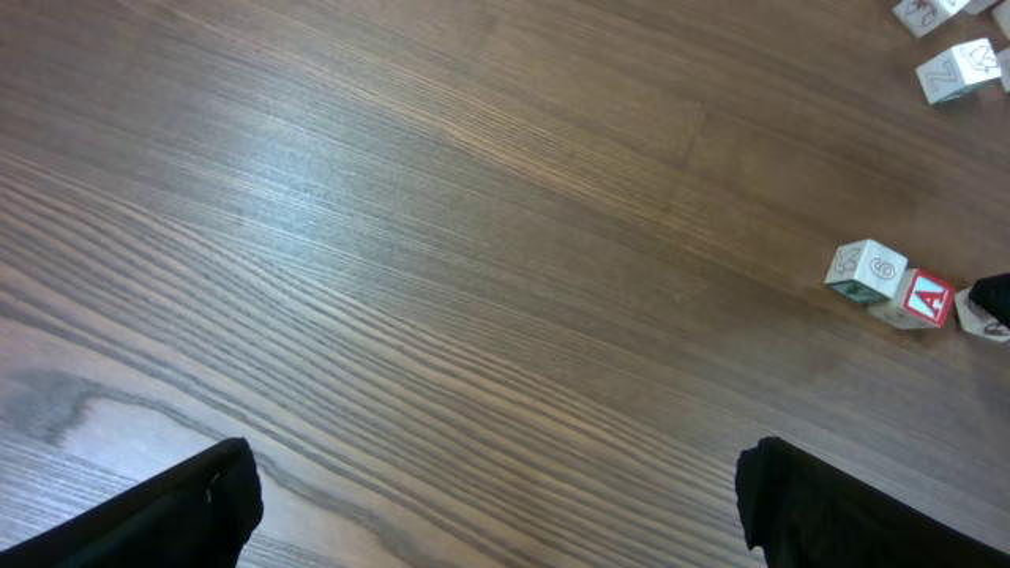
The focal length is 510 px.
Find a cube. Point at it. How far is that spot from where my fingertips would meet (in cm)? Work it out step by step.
Where the fingertips would meet: at (501, 466), depth ≈ 9.5 cm
Cube: at (868, 265), depth ≈ 32.8 cm
Forward = object depth - fingertip depth = 32.8 - 9.5 = 23.3 cm
Right of the fingertips ≈ 23.5 cm
Down from the fingertips ≈ -4.7 cm
Straight-line distance = sqrt(forward^2 + right^2 + down^2) = sqrt(23.3^2 + 23.5^2 + (-4.7)^2) = 33.4 cm
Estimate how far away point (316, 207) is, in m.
0.333
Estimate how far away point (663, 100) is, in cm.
36.4
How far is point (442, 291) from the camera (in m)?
0.332
